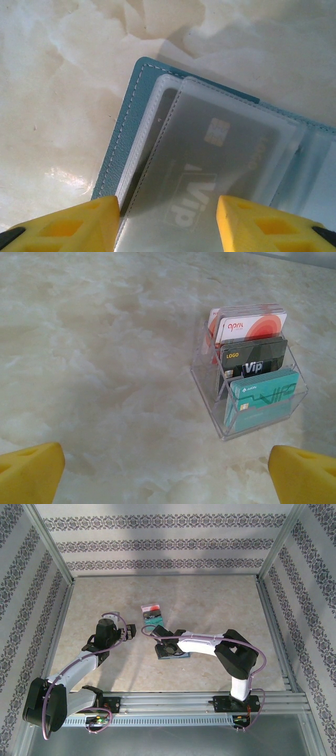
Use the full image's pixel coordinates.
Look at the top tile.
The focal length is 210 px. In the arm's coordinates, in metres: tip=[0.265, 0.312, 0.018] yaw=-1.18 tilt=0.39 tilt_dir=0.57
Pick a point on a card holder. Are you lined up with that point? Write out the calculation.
Card holder: pixel (122, 140)
Spot straight below the gripper: (169, 206)
Error right in the picture ≈ -0.023 m
Error up in the picture ≈ 0.029 m
Picture right, in the arm's axes = (cos(yaw), sin(yaw)) = (cos(-1.18), sin(-1.18)) = (0.381, -0.925)
Picture up, in the arm's axes = (-sin(yaw), cos(yaw)) = (0.925, 0.381)
Move = error right * picture right + error up * picture up = -0.023 * (0.381, -0.925) + 0.029 * (0.925, 0.381) = (0.018, 0.032) m
New position = tip + move = (0.265, 0.312) + (0.018, 0.032) = (0.283, 0.344) m
Length of the move = sqrt(0.018^2 + 0.032^2) = 0.037 m
Lined up (within 0.02 m)? 0.037 >= 0.02, so no
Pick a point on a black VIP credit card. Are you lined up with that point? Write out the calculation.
Black VIP credit card: pixel (209, 169)
Spot straight below the gripper: (169, 206)
Error right in the picture ≈ 0.017 m
Error up in the picture ≈ 0.018 m
Picture right, in the arm's axes = (cos(yaw), sin(yaw)) = (cos(-1.18), sin(-1.18)) = (0.381, -0.925)
Picture up, in the arm's axes = (-sin(yaw), cos(yaw)) = (0.925, 0.381)
Move = error right * picture right + error up * picture up = 0.017 * (0.381, -0.925) + 0.018 * (0.925, 0.381) = (0.023, -0.009) m
New position = tip + move = (0.265, 0.312) + (0.023, -0.009) = (0.288, 0.303) m
Length of the move = sqrt(0.023^2 + (-0.009)^2) = 0.025 m
Lined up (within 0.02 m)? 0.025 >= 0.02, so no
